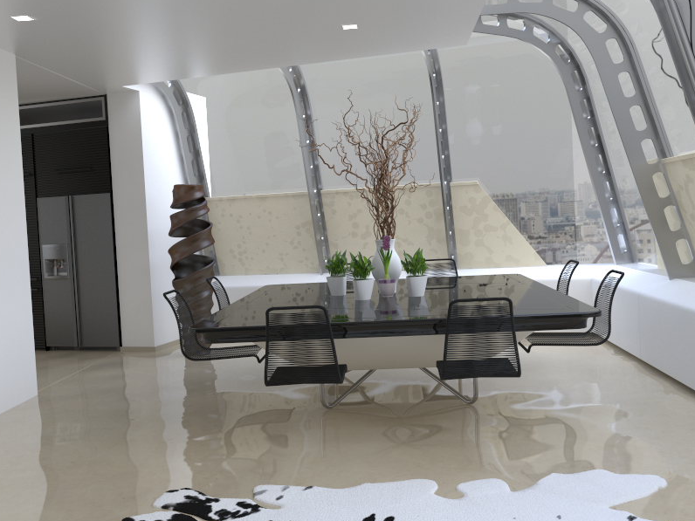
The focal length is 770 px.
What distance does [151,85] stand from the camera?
28.6 ft

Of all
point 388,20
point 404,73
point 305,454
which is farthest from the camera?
point 404,73

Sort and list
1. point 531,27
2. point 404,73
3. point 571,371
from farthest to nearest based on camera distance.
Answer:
point 404,73, point 531,27, point 571,371

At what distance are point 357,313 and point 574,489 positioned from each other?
1.77m

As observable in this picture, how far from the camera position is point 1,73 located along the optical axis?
622cm

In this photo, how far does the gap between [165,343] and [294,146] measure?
2.74m

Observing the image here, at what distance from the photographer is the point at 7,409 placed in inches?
240

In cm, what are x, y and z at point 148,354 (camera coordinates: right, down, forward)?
(-217, 103, 845)

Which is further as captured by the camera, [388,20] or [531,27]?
[531,27]

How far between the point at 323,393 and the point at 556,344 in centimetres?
166

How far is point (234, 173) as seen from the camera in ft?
31.1

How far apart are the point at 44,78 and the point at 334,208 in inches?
137

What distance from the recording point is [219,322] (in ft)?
16.1

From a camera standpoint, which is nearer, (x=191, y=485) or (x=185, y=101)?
(x=191, y=485)

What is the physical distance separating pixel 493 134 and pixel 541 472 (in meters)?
5.07

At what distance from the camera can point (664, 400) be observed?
5440mm

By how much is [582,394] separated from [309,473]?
2450mm

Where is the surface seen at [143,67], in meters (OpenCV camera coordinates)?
(-1.93, -1.83, 7.27)

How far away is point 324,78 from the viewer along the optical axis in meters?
8.67

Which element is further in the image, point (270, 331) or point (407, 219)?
point (407, 219)

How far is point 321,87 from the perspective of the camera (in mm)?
8755

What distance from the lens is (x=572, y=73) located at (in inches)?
315

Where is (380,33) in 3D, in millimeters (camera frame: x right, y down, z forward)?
(272, -1893, 6429)
